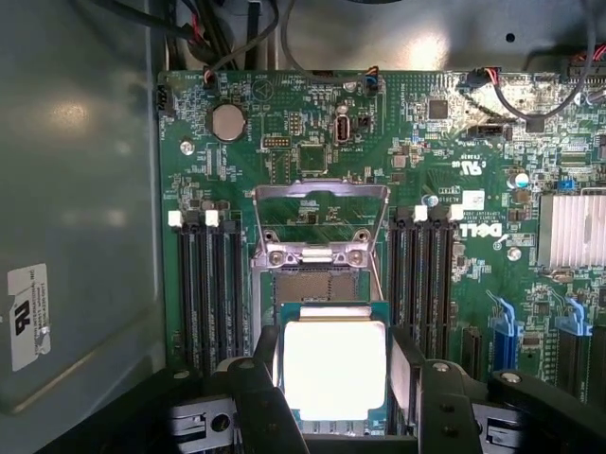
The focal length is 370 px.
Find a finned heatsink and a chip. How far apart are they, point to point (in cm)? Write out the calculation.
Finned heatsink: at (573, 219), depth ≈ 21.0 cm
Chip: at (438, 106), depth ≈ 21.5 cm
Gap in the image plane ≈ 10.0 cm
Depth gap = 21.5 - 21.0 = 0.5 cm
Total distance = √(gap in the image plane² + depth gap²) = √(10.0² + 0.5²) = 10.0 cm
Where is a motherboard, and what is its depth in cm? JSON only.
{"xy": [489, 229], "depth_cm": 22.2}
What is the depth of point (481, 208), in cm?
22.1
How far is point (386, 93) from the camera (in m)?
0.214
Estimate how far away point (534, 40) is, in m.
0.226
